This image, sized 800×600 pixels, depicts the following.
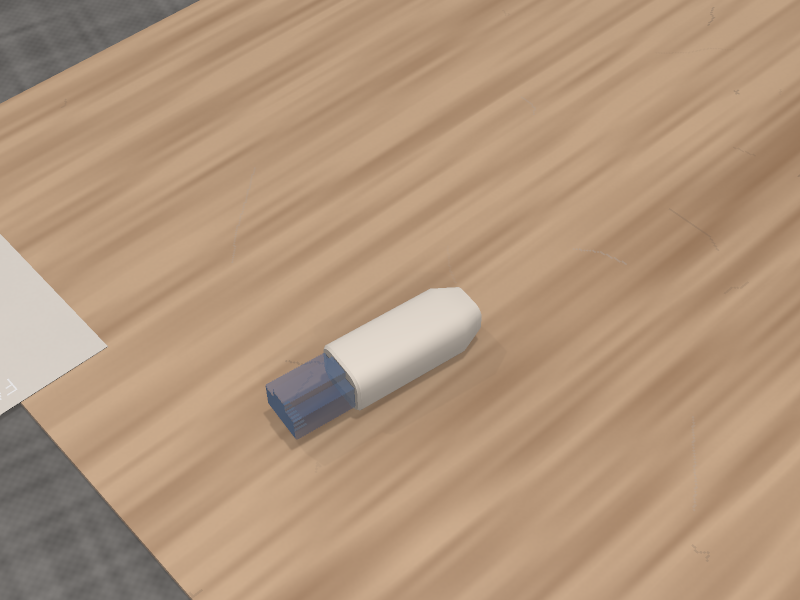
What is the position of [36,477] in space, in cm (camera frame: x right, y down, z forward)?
(-7.6, 3.7, 25.9)

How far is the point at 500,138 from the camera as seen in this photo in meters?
0.321

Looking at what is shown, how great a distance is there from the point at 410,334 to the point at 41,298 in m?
0.089

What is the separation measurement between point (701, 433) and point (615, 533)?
0.104 feet

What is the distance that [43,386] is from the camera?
0.271 m

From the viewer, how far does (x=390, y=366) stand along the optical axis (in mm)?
261

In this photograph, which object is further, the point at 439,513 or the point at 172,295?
the point at 172,295

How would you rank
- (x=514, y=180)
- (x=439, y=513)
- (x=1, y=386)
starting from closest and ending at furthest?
(x=439, y=513), (x=1, y=386), (x=514, y=180)

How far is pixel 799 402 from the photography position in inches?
10.53

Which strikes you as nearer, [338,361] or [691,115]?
[338,361]

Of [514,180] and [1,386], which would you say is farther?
[514,180]

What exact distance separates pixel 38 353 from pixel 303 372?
2.50 inches

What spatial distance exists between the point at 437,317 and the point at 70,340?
84mm

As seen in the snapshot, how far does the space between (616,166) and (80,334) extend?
138 millimetres

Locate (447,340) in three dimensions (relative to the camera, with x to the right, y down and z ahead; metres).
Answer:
(0.010, 0.009, 0.267)

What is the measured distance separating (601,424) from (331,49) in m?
0.140

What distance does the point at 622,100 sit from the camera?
0.330 meters

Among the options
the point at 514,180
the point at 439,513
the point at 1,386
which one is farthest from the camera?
the point at 514,180

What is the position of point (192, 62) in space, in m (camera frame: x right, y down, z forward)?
(-0.057, -0.066, 0.341)

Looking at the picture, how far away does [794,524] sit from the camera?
0.248 meters

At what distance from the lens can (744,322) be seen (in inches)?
11.09

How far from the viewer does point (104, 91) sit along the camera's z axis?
0.334m

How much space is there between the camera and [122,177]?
0.313 m
